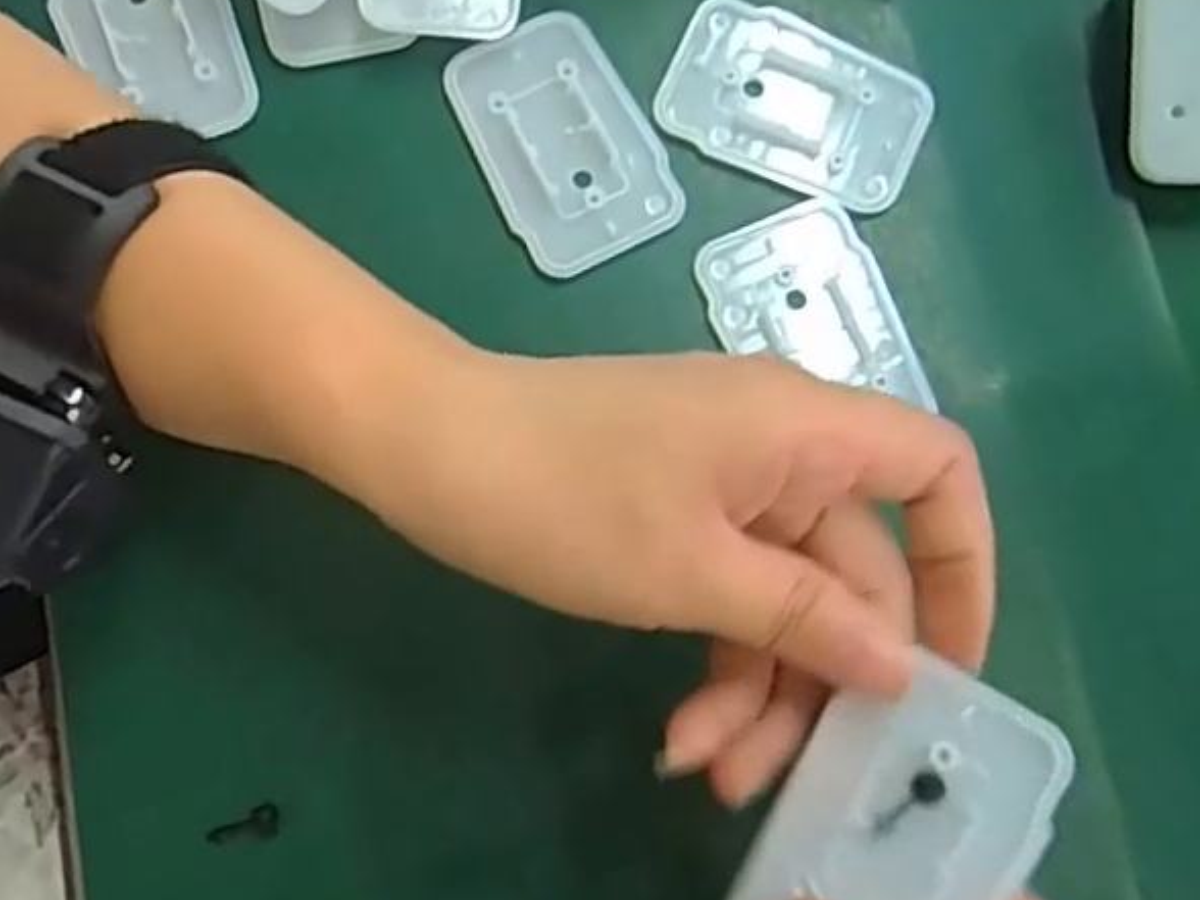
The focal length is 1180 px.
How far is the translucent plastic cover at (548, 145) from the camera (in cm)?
31.5
